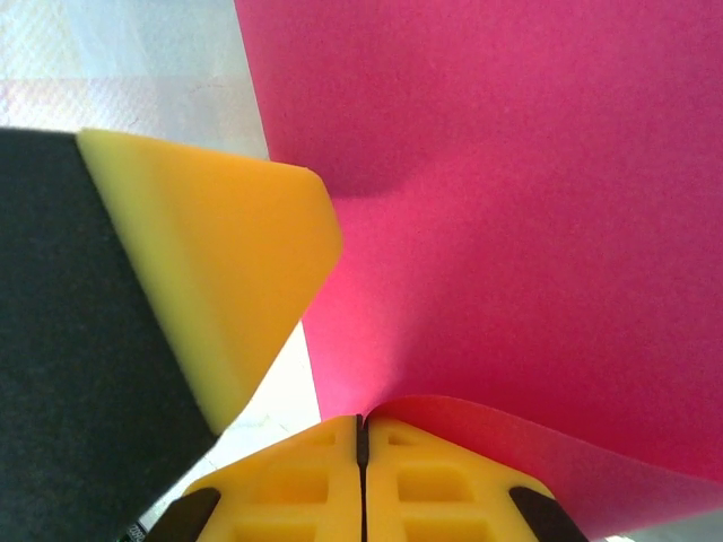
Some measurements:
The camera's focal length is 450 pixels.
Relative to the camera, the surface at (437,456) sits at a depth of 7.1 cm.
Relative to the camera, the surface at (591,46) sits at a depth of 5.5 cm.
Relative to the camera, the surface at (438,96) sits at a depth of 7.0 cm.
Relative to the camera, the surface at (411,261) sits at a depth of 8.4 cm.
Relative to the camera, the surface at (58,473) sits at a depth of 4.3 cm.
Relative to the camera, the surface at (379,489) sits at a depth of 6.2 cm.
